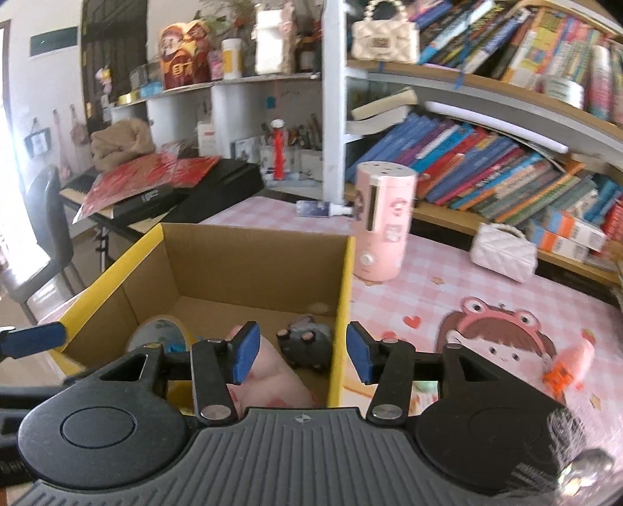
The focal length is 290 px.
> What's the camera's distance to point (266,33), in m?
0.450 meters
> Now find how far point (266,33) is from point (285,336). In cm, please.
55.5 centimeters
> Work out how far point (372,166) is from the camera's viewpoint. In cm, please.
37.8 centimeters
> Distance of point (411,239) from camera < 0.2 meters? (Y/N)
N
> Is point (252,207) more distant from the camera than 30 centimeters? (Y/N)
Y
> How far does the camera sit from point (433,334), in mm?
333 millimeters
